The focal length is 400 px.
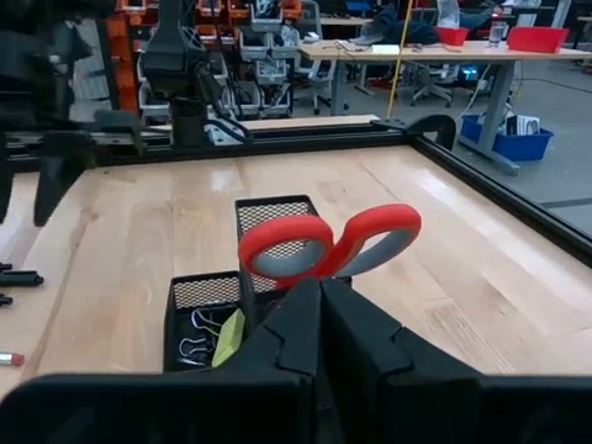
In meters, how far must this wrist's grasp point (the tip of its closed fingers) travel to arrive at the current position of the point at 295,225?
0.046

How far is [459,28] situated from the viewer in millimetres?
2585

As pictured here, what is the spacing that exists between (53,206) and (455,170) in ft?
1.675

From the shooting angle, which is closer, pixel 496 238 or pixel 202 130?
pixel 496 238

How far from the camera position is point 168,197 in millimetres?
494

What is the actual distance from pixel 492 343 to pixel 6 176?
1.377 feet

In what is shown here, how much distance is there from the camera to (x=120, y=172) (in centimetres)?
55.7

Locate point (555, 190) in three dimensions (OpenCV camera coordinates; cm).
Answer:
(163.9, -19.9, 257.6)

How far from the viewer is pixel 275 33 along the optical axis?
6.715ft

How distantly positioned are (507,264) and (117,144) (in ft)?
1.278

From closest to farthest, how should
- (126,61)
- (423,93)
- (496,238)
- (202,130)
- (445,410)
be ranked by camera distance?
(445,410) < (496,238) < (202,130) < (126,61) < (423,93)

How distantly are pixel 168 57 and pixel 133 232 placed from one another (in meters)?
0.249

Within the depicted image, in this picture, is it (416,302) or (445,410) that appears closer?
(445,410)

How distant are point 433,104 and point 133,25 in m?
2.915

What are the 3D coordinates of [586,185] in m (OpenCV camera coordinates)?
(1.879, -0.236, 2.644)

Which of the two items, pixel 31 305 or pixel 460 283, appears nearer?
pixel 31 305

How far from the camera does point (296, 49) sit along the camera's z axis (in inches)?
83.13

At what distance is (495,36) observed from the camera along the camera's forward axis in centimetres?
269.3

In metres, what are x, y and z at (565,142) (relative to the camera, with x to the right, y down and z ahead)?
(2.217, -0.656, 3.357)

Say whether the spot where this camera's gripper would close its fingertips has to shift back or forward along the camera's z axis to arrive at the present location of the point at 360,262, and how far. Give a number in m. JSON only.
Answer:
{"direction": "forward", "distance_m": 0.080}

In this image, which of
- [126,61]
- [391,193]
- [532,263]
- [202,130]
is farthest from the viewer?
[126,61]

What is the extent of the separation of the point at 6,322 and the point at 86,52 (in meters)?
0.282

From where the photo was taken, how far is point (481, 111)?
360.3 cm

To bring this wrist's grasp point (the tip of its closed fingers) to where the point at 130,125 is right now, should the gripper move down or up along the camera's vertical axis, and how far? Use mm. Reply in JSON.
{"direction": "up", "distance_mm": 101}

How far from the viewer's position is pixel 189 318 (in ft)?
1.007

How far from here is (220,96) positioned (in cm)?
58.5

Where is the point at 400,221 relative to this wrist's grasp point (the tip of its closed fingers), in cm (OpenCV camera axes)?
(3.3, -1.9, 4.2)
